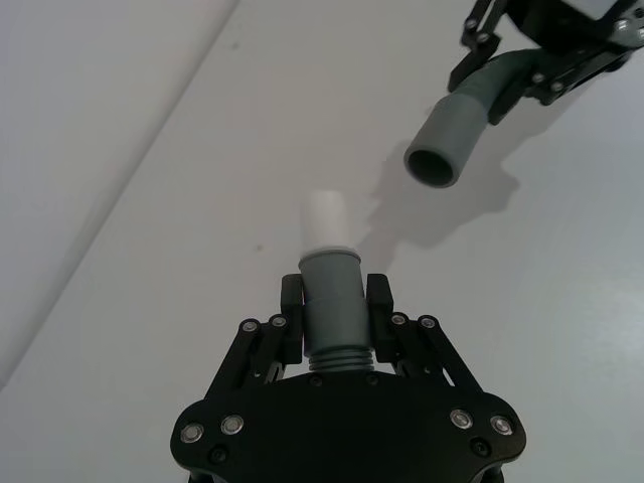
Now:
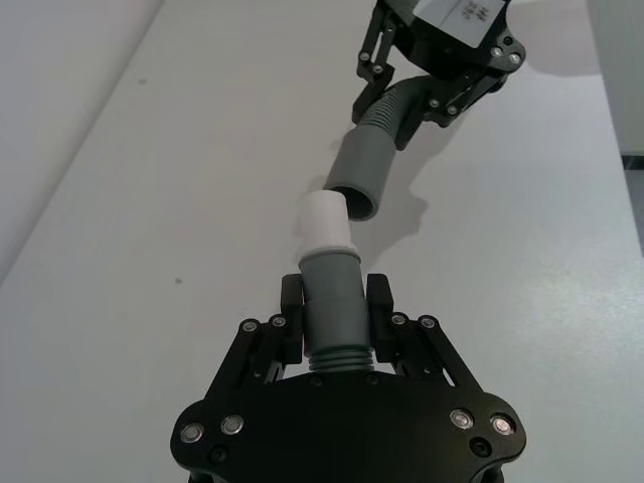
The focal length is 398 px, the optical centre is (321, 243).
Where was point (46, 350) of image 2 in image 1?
[125, 305]
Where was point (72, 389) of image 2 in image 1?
[148, 344]
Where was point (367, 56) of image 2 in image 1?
[474, 24]
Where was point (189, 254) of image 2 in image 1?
[262, 224]
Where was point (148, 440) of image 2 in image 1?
hidden
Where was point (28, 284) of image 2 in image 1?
[110, 241]
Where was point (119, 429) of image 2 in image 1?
[190, 387]
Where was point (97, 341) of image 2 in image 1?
[171, 301]
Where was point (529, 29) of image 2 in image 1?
out of view
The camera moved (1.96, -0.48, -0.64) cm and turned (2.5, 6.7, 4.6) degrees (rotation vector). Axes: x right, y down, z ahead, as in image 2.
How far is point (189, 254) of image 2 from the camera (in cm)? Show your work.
Match in image 1: (262, 224)
Lens distortion: small
Without the rotation = (262, 224) rotated by (-2.5, -6.7, -4.6) degrees = (213, 248)
Disparity in x = 213 - 189 = 24 px
Pixels from centre = 213 - 321 = -108 px
Depth = (focal length * move right - pixels from centre * move ahead) / disparity = (398 * 1.96 - (-108) * (-0.64)) / 24 = (780.08 - 69.12) / 24 = 710.96 / 24 = 29.6 cm
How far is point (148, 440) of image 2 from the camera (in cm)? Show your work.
Match in image 1: hidden, so can't triangulate
Estimated depth ≈ 22.3 cm
